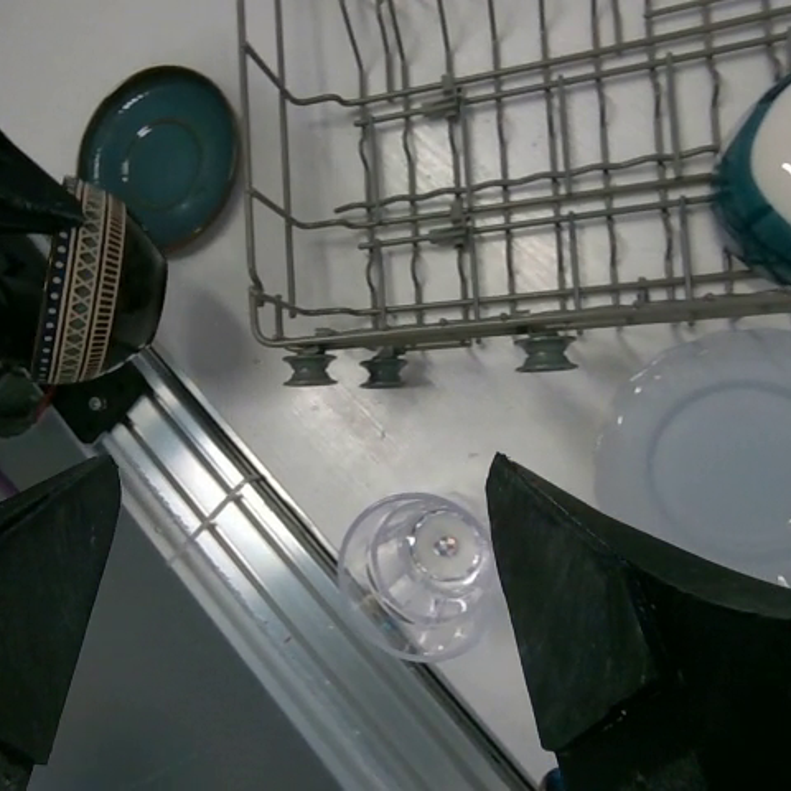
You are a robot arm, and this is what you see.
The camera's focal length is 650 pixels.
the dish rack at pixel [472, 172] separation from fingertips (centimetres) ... 31.8
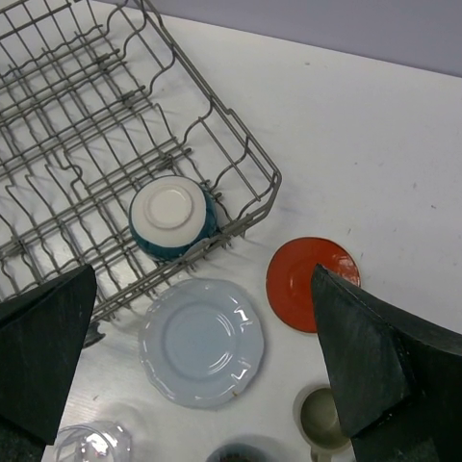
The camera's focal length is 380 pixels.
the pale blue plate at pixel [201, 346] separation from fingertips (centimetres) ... 33.7
